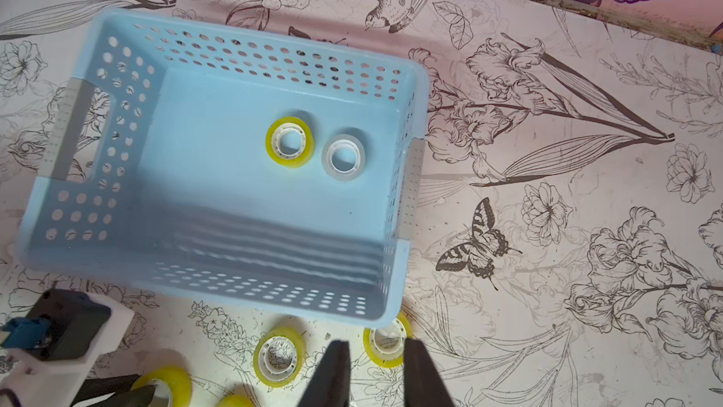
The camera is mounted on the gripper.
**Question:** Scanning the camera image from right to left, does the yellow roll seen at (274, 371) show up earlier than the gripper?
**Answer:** No

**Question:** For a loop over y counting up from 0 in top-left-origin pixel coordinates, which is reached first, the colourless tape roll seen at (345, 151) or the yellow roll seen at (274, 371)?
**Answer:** The colourless tape roll

